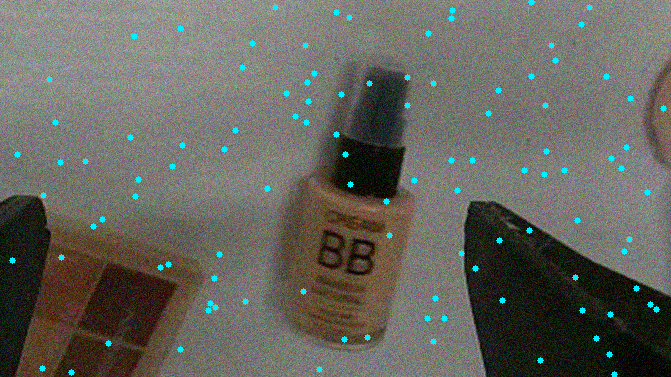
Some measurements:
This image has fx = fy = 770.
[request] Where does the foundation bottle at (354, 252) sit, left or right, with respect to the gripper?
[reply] That's right.
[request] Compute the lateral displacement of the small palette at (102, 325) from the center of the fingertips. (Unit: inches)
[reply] Best guess: 2.1 inches to the left.
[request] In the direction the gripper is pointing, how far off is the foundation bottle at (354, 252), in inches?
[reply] Close to 1.9 inches.
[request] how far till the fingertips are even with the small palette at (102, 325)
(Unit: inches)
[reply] 1.1 inches in the pointing direction.
